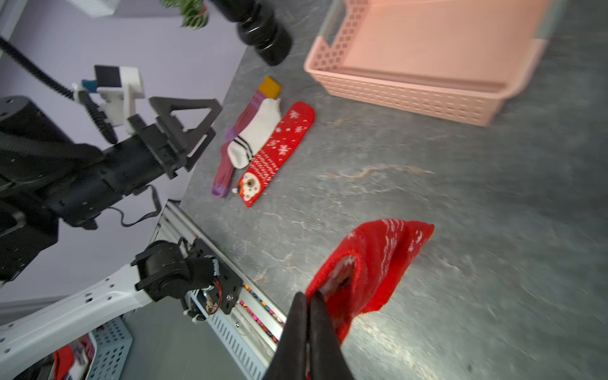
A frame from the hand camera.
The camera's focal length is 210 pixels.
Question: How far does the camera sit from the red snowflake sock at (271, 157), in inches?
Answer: It's 18.4 in away.

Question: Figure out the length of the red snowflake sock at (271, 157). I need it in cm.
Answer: 23.8 cm end to end.

